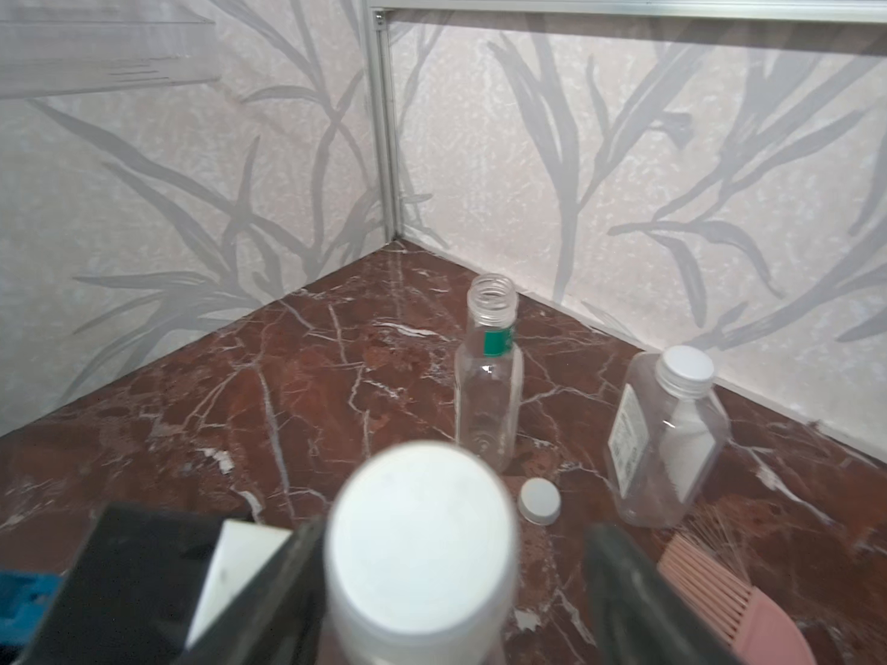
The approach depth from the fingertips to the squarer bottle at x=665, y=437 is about 18.2 centimeters.
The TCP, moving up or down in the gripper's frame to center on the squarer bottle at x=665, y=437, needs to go 14.0 centimeters down.
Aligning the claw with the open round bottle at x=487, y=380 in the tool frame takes 2.7 centimeters to the right and 12.8 centimeters down.
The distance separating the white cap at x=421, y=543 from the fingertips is 1.8 centimeters.
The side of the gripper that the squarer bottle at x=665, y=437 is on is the right.
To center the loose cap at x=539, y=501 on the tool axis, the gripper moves 8.0 centimeters to the right and 24.6 centimeters down.
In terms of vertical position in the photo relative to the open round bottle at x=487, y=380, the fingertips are further down.
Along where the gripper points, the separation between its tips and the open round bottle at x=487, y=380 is 23.4 centimeters.
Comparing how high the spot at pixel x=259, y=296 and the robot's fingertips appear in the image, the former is higher.
